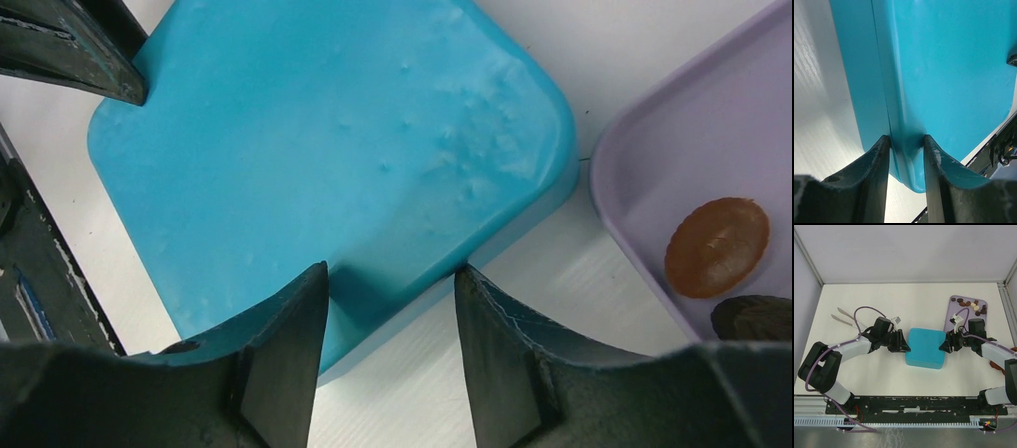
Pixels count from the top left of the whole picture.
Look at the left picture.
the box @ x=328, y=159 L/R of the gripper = left
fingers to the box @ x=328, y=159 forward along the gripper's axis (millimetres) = 35
